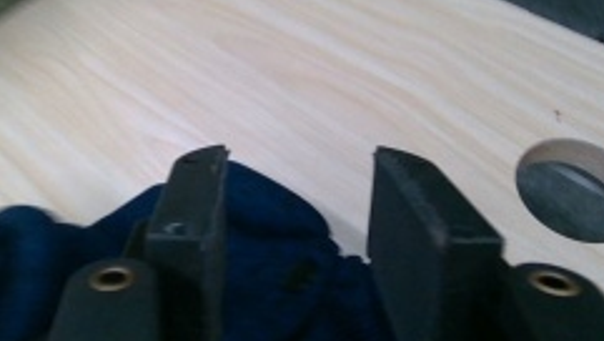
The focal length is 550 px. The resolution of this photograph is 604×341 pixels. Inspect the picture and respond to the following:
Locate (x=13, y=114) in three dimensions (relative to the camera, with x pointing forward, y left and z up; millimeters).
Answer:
(258, 144, 28)

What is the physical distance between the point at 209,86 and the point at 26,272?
0.409ft

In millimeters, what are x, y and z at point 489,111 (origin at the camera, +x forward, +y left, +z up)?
(260, -86, 27)

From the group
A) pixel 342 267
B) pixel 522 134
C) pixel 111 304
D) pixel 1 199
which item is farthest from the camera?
pixel 522 134

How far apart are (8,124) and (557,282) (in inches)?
10.13

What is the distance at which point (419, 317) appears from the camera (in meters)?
0.08

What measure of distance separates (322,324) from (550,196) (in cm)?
12.1

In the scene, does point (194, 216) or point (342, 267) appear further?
point (342, 267)

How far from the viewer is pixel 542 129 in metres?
0.25

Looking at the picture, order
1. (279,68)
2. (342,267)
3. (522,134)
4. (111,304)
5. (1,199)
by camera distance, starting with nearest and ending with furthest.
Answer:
(111,304)
(342,267)
(1,199)
(522,134)
(279,68)

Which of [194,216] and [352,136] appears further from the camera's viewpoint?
[352,136]

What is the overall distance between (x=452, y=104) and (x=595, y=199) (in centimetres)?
7.1

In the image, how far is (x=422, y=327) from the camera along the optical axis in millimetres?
79

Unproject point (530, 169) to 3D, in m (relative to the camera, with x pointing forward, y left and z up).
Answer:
(0.249, -0.099, 0.001)

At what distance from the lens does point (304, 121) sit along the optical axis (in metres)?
0.26

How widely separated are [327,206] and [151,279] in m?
0.17

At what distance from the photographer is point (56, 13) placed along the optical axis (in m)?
0.30

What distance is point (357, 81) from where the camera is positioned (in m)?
0.27

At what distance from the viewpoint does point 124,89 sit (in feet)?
0.87

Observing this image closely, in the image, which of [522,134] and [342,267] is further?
[522,134]

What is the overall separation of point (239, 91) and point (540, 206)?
5.59 inches

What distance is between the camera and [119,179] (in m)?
0.24

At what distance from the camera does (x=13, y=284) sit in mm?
184
